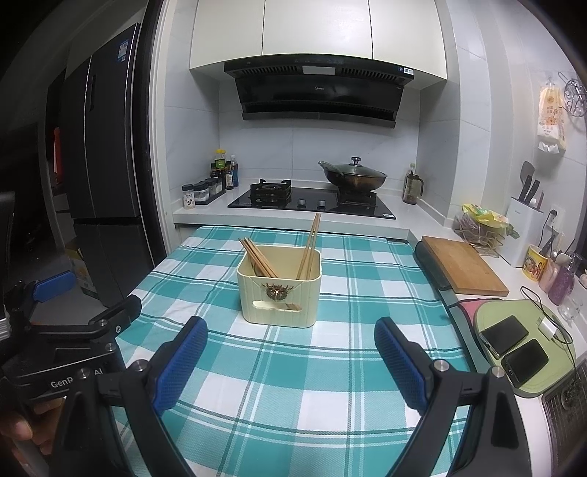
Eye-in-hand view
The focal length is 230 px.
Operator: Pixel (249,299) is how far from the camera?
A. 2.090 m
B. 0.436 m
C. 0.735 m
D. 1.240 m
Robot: B
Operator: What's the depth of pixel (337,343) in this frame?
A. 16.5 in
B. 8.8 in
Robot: A
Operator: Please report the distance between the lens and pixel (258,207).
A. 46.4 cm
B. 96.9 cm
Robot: B
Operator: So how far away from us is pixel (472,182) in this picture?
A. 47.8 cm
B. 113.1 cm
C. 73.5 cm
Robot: C
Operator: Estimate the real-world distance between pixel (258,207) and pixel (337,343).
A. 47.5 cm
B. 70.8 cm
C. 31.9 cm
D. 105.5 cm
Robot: B
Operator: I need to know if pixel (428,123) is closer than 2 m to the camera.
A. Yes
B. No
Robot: A
